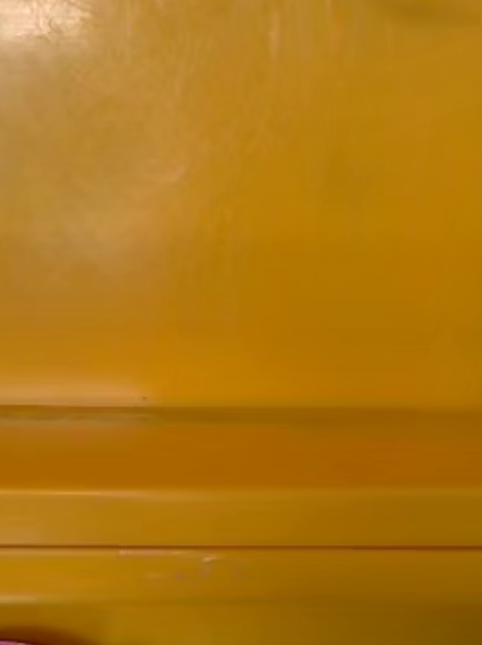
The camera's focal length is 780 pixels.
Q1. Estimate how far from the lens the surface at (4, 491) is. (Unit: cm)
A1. That's 18.5 cm.

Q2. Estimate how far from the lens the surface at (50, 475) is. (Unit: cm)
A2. That's 19.4 cm.

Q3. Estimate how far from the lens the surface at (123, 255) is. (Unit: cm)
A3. That's 24.2 cm.

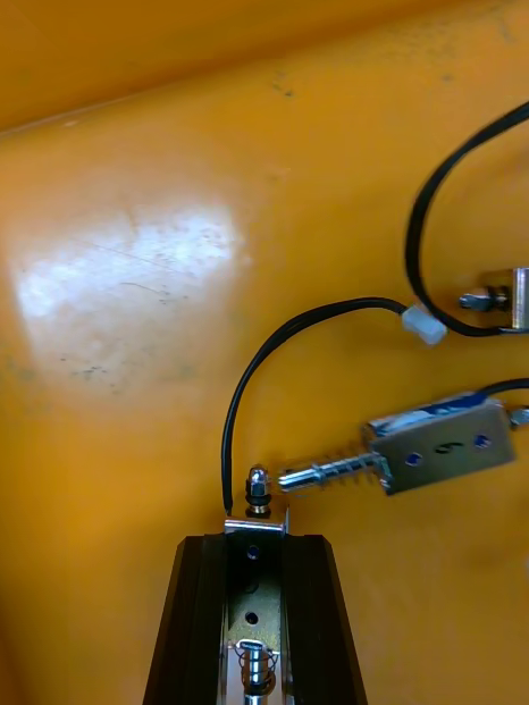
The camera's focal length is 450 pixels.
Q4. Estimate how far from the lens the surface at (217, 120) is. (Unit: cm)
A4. That's 10.6 cm.

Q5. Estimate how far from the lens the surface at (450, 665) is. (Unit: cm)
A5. That's 12.1 cm.

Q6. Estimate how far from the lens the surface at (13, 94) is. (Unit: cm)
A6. That's 9.7 cm.

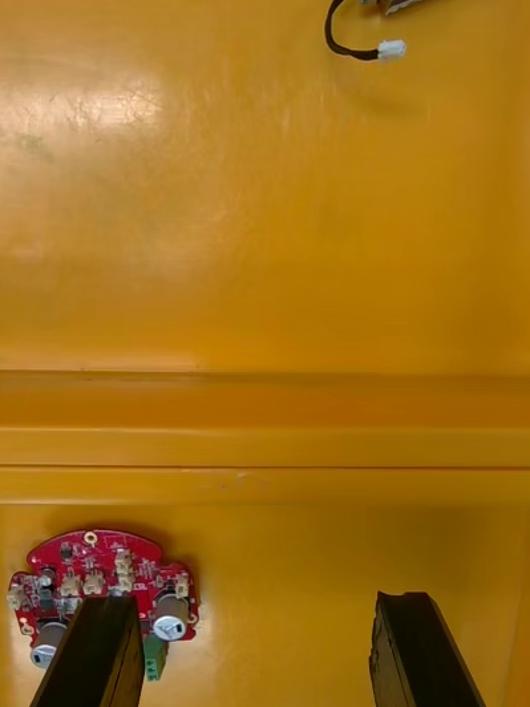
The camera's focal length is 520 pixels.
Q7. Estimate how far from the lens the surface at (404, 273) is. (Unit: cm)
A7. That's 24.4 cm.

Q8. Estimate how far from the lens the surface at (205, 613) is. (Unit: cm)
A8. That's 27.1 cm.

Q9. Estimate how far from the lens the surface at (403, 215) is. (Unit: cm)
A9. That's 23.9 cm.

